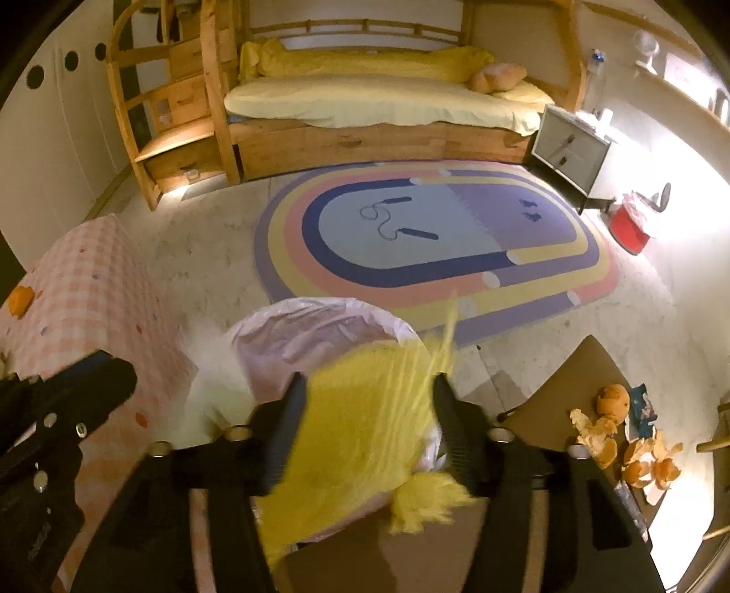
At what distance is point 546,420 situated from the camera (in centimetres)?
23.7

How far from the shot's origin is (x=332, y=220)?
888mm

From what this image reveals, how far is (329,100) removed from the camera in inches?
33.81

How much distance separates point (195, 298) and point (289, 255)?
30.5 centimetres

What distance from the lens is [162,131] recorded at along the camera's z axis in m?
0.957

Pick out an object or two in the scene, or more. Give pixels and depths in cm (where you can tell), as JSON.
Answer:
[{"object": "yellow foam net", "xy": [360, 438]}, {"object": "pink-lined bin", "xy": [315, 328], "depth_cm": 37.9}]

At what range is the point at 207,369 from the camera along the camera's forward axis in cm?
28.6

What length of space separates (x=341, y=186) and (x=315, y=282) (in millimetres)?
506

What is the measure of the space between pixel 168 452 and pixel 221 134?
122.5cm

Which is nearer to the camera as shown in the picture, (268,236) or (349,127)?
(268,236)

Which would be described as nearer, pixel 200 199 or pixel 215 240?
pixel 215 240

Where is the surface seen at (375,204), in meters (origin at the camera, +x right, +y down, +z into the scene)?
(0.024, -0.377, 0.950)

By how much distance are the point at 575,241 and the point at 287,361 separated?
1.162m

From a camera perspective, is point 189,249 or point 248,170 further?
point 248,170

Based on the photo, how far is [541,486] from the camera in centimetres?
5.9

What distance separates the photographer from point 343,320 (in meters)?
0.361

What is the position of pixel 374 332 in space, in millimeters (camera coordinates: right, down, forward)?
(7, 26, 338)

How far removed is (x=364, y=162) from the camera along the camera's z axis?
114.6 cm
